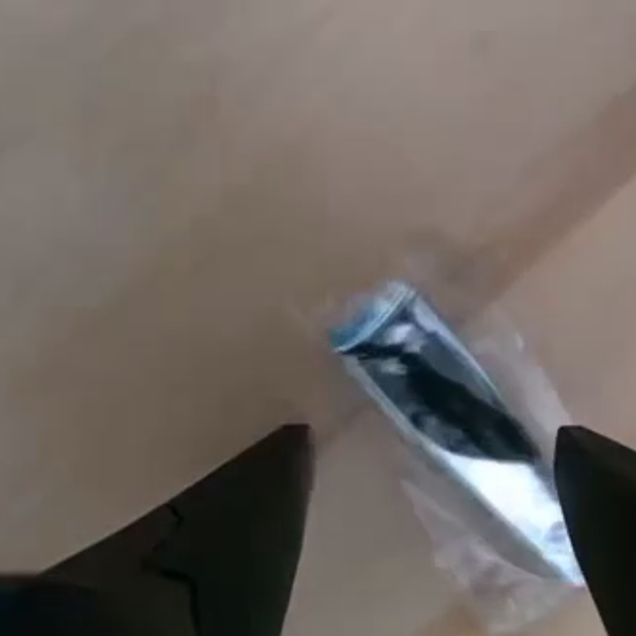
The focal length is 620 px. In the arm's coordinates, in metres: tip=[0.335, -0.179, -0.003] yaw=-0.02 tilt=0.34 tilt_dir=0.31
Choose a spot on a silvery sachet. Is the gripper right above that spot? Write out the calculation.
Silvery sachet: at (447, 426)
Going straight down, the gripper lands at: (425, 448)
Error right in the picture: about 0.004 m
Error up in the picture: about 0.004 m
Picture right, in the arm's axes = (cos(yaw), sin(yaw)) = (cos(-0.02), sin(-0.02)) = (1.000, -0.020)
Picture up, in the arm's axes = (-sin(yaw), cos(yaw)) = (0.020, 1.000)
Move = error right * picture right + error up * picture up = 0.004 * (1.000, -0.020) + 0.004 * (0.020, 1.000) = (0.004, 0.004) m
Target = tip + move = (0.335, -0.179) + (0.004, 0.004) = (0.339, -0.175) m
Length of the move = sqrt(0.004^2 + 0.004^2) = 0.006 m
Lined up (within 0.02 m)? 0.006 < 0.02, so yes
